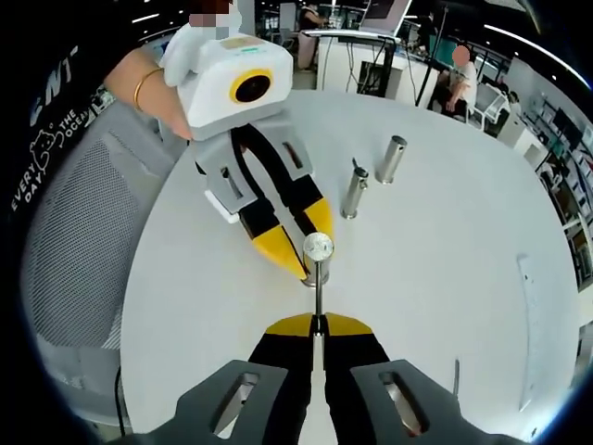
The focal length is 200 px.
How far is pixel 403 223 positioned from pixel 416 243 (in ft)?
0.090

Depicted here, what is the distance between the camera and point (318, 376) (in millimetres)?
128

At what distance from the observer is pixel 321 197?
14.9 cm

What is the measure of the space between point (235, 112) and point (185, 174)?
7.56 inches

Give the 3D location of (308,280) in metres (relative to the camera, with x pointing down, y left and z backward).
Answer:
(0.046, 0.001, -0.164)

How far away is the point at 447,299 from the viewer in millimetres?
161

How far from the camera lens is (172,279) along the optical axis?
165 millimetres

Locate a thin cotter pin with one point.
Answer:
[318,295]

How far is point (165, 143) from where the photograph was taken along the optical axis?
239 mm

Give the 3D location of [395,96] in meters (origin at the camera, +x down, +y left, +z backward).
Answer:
(-1.314, -0.876, -1.535)

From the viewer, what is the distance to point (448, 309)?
0.509 feet

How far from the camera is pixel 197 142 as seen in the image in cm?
11.5

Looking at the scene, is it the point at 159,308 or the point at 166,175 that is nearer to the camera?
the point at 159,308

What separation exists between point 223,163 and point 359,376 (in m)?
0.141

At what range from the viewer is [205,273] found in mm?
171

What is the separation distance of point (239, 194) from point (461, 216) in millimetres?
280

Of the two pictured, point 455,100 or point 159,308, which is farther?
point 455,100

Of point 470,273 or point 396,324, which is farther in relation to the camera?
point 470,273
